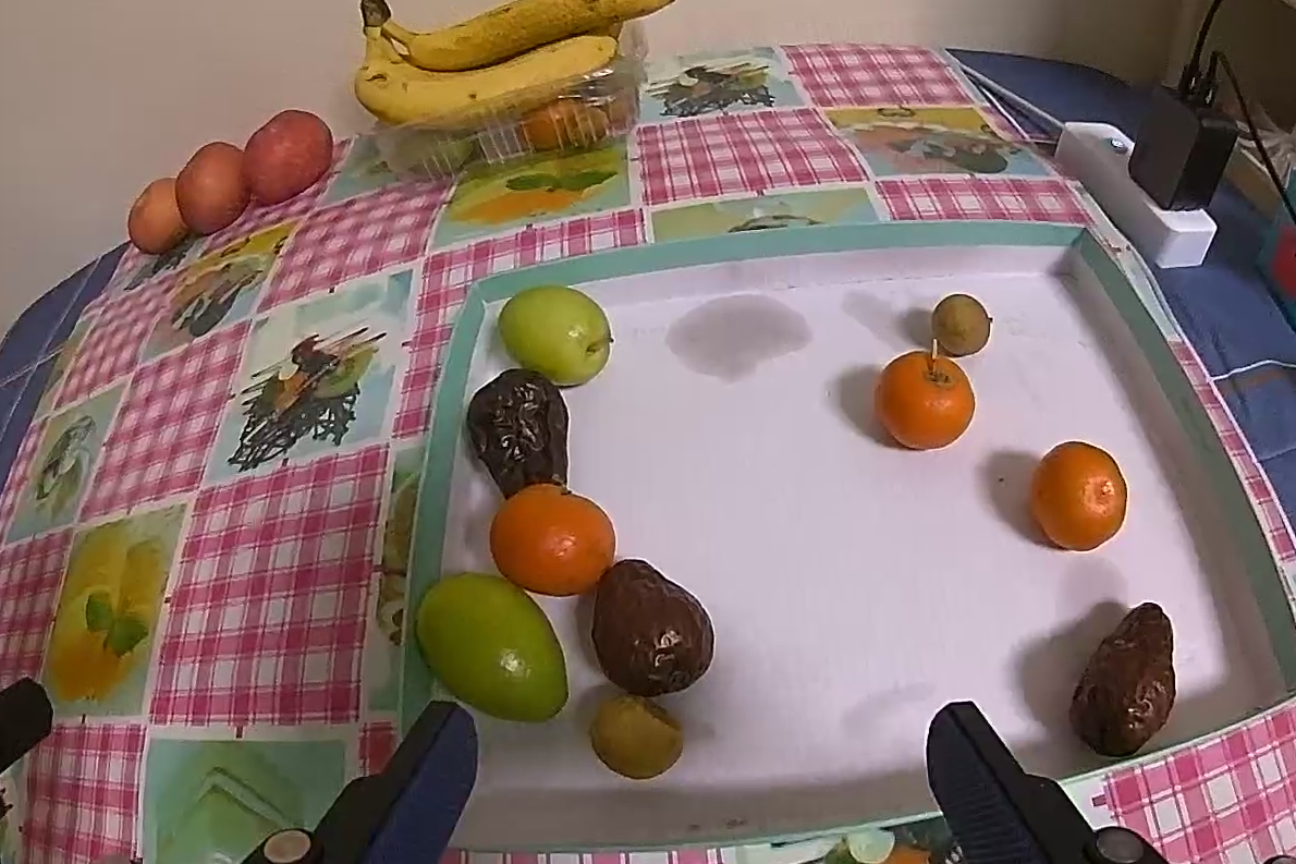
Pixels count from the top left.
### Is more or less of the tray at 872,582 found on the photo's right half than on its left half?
more

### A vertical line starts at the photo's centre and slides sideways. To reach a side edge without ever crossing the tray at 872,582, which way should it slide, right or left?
left

